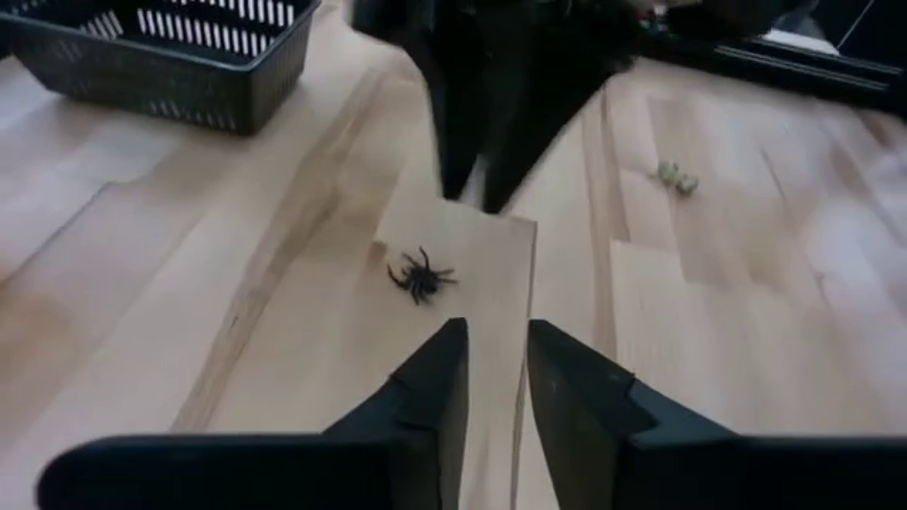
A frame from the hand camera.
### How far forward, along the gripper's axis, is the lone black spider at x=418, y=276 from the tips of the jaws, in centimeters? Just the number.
11.8

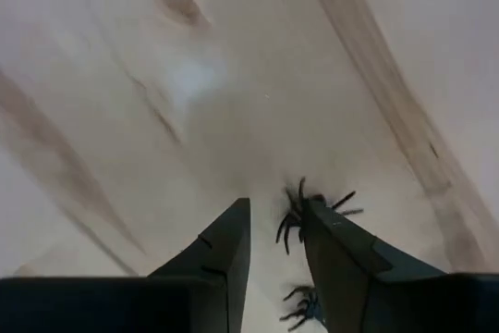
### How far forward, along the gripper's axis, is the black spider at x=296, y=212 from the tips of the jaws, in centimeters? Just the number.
0.8

